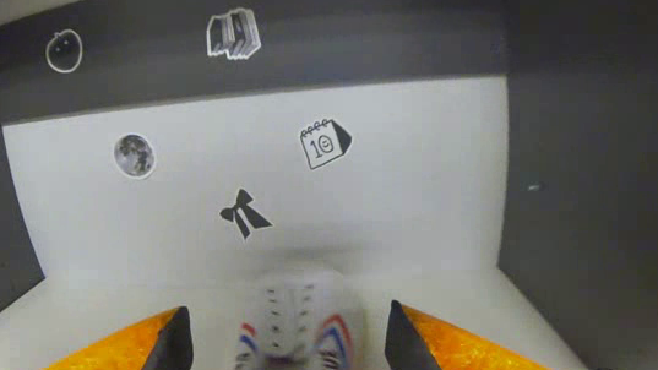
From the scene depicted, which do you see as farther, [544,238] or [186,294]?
[186,294]

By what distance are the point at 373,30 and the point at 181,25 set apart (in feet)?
0.527

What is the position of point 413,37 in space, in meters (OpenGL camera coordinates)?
(0.073, 0.136, -0.295)

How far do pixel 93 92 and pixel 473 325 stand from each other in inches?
15.77

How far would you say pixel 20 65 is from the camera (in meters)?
0.275

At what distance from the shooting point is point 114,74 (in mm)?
289

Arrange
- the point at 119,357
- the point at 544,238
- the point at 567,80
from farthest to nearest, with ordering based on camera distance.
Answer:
the point at 544,238, the point at 567,80, the point at 119,357

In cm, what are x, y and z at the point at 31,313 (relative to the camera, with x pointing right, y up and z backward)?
(-28.9, -15.6, -28.3)

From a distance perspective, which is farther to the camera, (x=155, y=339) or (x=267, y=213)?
(x=267, y=213)

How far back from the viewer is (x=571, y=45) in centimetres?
20.4

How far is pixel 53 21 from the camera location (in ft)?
0.874

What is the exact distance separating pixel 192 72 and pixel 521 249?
33.4 centimetres

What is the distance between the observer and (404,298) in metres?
0.336

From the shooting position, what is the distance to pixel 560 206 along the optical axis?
250 millimetres

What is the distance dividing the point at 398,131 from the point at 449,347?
233 millimetres

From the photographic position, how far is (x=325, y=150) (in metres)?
0.321

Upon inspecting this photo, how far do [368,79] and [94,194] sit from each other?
0.279 meters

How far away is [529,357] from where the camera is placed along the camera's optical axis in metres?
0.234

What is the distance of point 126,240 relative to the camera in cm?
33.8

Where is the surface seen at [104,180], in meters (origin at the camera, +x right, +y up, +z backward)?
(-0.208, 0.001, -0.318)

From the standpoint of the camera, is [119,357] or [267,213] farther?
[267,213]

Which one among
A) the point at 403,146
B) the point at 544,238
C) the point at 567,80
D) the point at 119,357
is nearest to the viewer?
the point at 119,357

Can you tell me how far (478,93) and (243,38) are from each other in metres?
0.207
